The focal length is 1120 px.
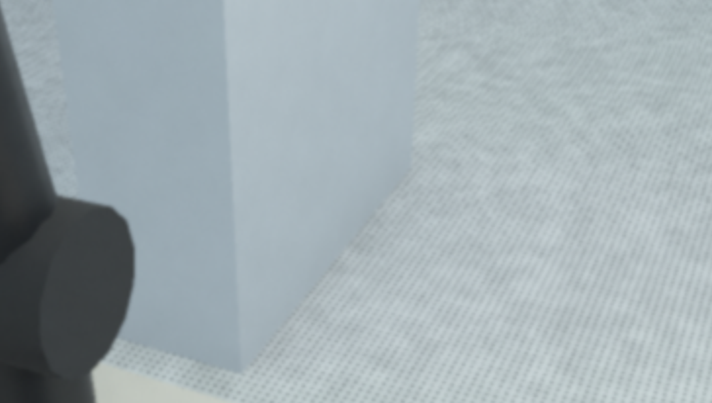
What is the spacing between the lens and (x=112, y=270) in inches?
19.42

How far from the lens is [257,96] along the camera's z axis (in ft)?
5.88

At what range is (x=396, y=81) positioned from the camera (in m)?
2.42

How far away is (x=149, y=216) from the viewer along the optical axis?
1875 millimetres

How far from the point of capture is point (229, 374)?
1.97 m
